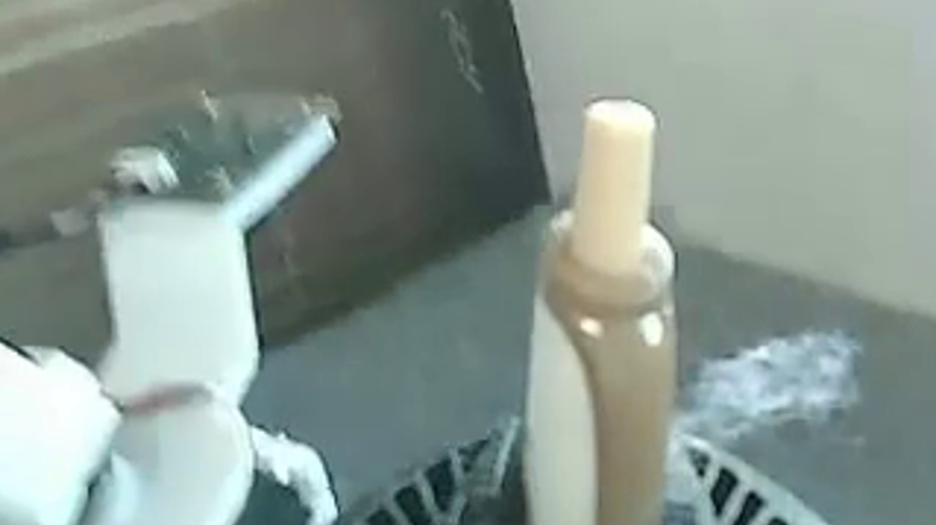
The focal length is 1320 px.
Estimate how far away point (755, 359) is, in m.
0.646
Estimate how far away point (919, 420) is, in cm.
58.5
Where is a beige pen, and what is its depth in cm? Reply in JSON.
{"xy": [600, 409], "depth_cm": 10.8}
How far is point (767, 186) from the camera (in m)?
0.751
